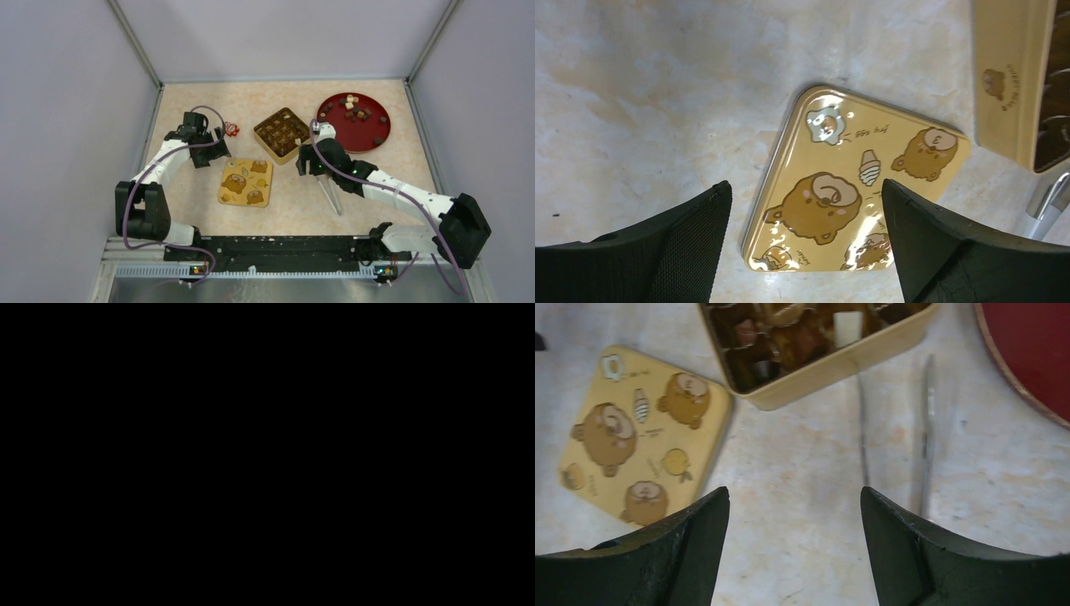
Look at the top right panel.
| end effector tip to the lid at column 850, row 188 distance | 0.102 m. |
